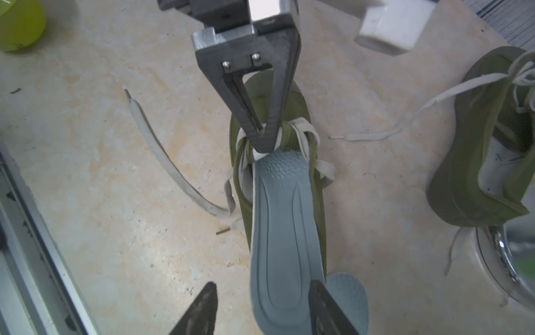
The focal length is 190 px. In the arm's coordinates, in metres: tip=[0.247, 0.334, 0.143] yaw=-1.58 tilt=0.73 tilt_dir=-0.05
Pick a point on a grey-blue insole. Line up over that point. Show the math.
Grey-blue insole: at (285, 243)
Going straight down, the gripper lands at: (263, 265)
Gap right in the image ≈ 0.018 m
Gap up in the image ≈ 0.015 m
Image right, in the arm's axes = (cos(yaw), sin(yaw)) = (cos(-1.58), sin(-1.58)) = (-0.009, -1.000)
Image up, in the arm's axes = (-sin(yaw), cos(yaw)) = (1.000, -0.009)
Move = gap right × image right + gap up × image up = 0.018 × (-0.009, -1.000) + 0.015 × (1.000, -0.009) = (0.015, -0.018) m
New position = tip + move = (0.247, 0.334) + (0.015, -0.018) = (0.262, 0.316) m
Length of the move = √(0.015² + (-0.018)²) = 0.023 m
Lined up to begin with (within 0.02 m)? 0.023 ≥ 0.02, so no
